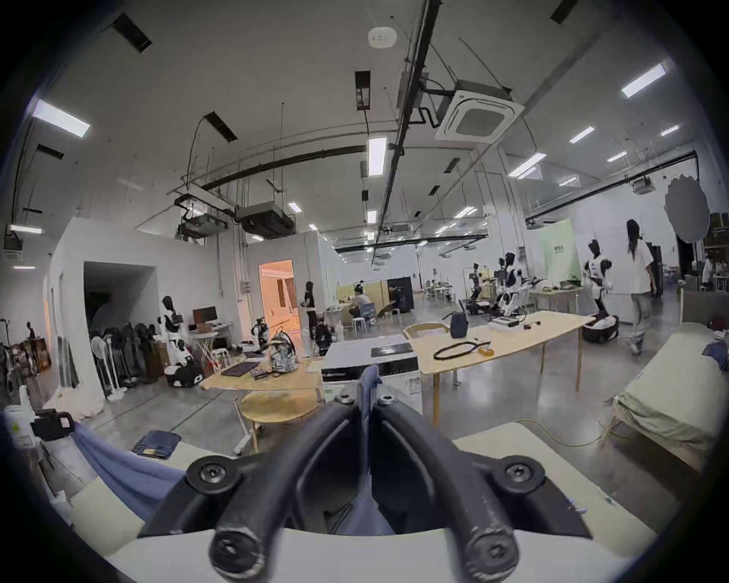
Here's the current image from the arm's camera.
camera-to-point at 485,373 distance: 2.43 m
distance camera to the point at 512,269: 3.38 m
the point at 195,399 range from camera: 2.21 m
